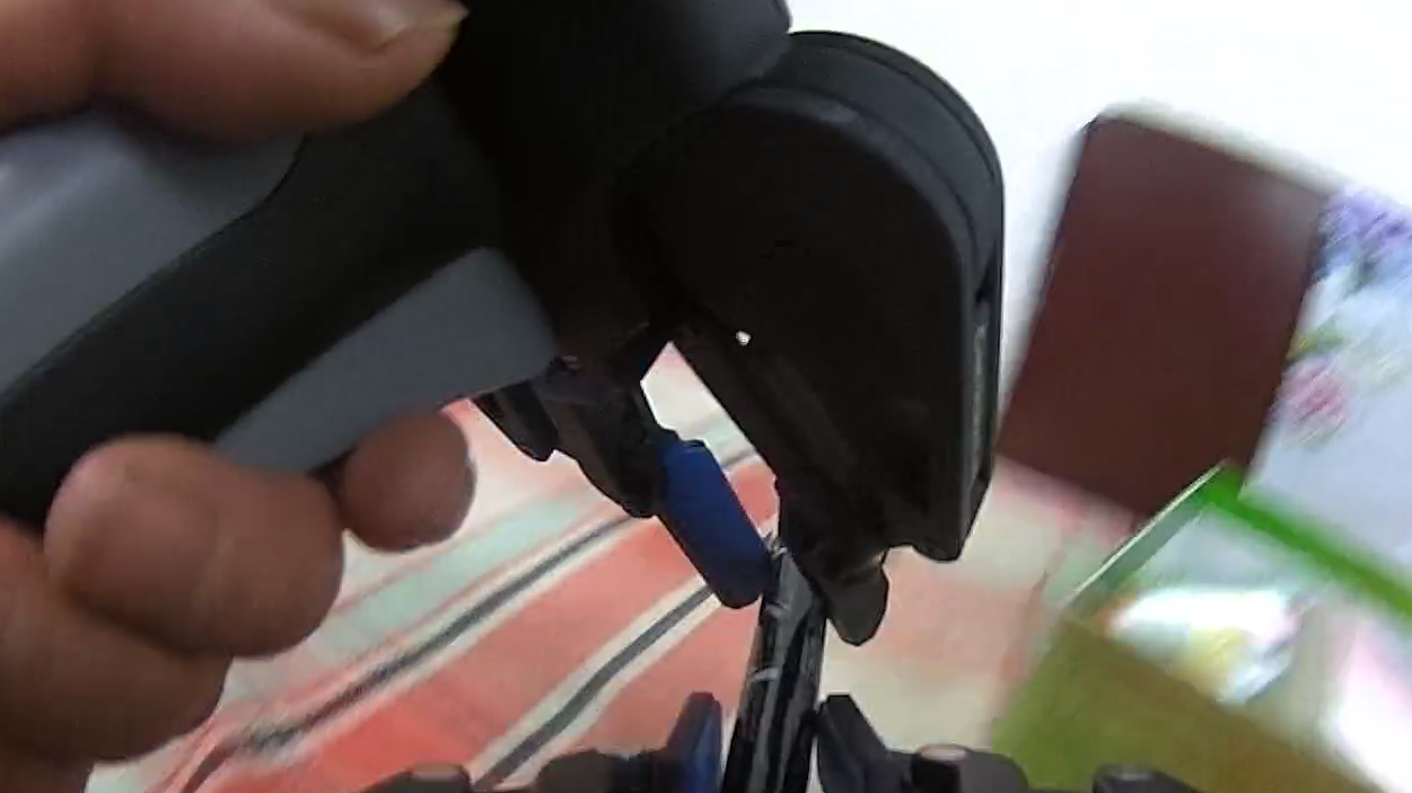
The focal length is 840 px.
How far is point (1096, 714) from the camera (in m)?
0.211
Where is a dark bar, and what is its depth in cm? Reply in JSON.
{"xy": [772, 732], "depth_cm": 12.6}
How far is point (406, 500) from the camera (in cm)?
7.7
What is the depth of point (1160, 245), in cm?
45.7
